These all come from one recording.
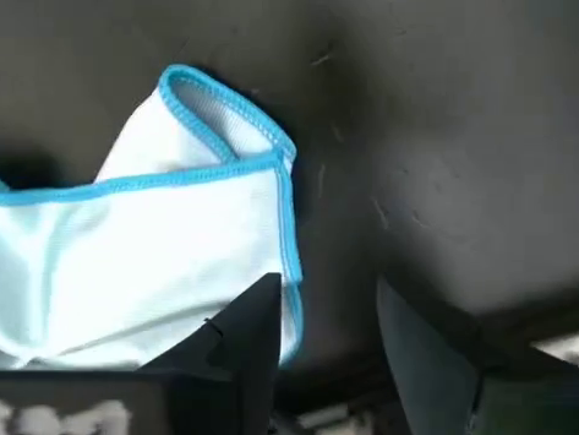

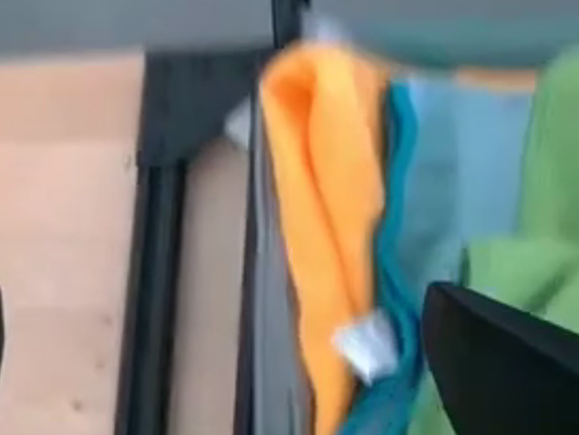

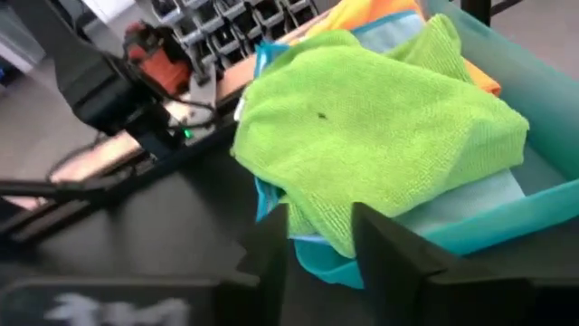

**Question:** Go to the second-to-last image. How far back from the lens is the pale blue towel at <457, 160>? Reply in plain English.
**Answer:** It's 28 cm away.

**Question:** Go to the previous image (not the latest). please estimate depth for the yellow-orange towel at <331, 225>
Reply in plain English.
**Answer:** 25 cm from the camera.

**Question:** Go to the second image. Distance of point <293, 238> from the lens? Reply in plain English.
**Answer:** Depth: 25 cm.

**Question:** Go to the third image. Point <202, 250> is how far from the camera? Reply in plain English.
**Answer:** 31 cm, roughly.

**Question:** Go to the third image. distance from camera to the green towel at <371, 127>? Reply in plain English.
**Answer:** It's about 20 cm away.

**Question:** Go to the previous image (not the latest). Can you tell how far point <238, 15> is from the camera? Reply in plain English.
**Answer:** It's about 129 cm away.

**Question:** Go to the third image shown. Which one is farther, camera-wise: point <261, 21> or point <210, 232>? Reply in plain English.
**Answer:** The farther one is point <261, 21>.

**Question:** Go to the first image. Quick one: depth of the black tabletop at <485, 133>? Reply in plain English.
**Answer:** Roughly 16 cm.

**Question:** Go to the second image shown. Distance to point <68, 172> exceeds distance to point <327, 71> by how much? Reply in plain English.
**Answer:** 12 cm.

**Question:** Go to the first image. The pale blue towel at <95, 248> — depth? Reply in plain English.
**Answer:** About 16 cm from the camera.

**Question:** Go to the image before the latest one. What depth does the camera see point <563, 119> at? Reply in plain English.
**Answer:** Looks like 26 cm.

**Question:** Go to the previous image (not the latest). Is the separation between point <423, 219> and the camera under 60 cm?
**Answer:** yes

